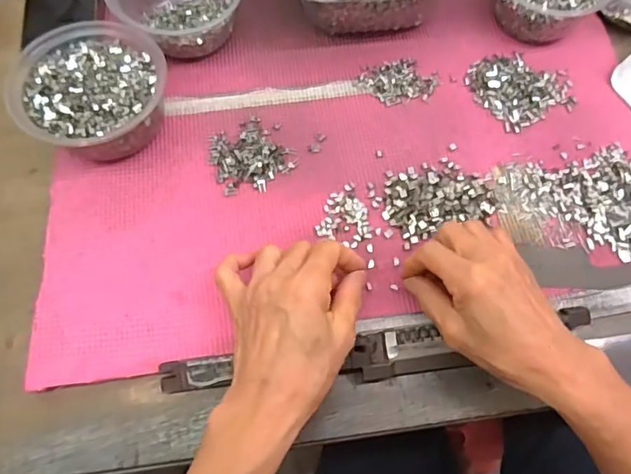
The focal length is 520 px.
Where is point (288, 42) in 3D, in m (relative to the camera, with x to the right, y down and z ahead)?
(-0.025, -0.188, 0.493)

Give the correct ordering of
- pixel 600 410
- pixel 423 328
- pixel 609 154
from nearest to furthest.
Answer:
pixel 600 410, pixel 423 328, pixel 609 154

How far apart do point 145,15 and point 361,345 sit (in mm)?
363

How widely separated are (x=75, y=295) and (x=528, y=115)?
0.405 meters

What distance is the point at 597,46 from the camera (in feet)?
1.568

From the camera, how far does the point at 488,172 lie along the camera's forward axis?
433 millimetres

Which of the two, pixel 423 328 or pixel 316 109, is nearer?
pixel 423 328

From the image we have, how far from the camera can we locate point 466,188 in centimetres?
42.0

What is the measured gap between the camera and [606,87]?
46.1cm

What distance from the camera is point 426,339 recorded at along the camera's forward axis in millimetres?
377

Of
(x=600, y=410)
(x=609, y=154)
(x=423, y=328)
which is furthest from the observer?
(x=609, y=154)

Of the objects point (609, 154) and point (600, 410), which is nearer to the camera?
point (600, 410)

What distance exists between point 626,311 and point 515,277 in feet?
0.458

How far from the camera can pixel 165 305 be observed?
1.327 ft

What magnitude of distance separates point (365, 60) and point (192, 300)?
0.268 metres

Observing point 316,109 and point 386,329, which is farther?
point 316,109

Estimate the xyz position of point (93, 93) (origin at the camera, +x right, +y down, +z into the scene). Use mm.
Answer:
(-169, -111, 409)

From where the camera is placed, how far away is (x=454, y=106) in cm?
46.0

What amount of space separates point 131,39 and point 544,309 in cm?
37.8

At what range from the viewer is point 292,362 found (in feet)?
1.023

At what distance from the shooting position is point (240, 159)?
439 millimetres

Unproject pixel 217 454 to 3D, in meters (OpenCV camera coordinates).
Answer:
(-0.054, 0.121, 0.305)

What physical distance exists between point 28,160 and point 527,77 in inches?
17.78
